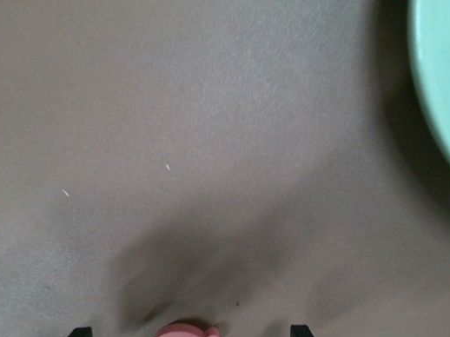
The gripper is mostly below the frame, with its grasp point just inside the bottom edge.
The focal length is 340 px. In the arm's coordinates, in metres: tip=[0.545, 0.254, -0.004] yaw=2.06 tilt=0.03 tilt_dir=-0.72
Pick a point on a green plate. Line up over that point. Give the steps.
Green plate: pixel (448, 29)
Spot straight below the gripper: (191, 332)
Gap right in the image ≈ 0.112 m
Gap up in the image ≈ 0.136 m
Image right, in the arm's axes = (cos(yaw), sin(yaw)) = (cos(2.06), sin(2.06)) = (-0.470, 0.883)
Image up, in the arm's axes = (-sin(yaw), cos(yaw)) = (-0.883, -0.470)
Move = gap right · image right + gap up · image up = 0.112 · (-0.470, 0.883) + 0.136 · (-0.883, -0.470) = (-0.173, 0.035) m
Goal = tip + move = (0.545, 0.254) + (-0.173, 0.035) = (0.372, 0.289) m
Length of the move = √((-0.173)² + 0.035²) = 0.177 m
Lined up before the move (within 0.02 m)? 0.177 ≥ 0.02, so no
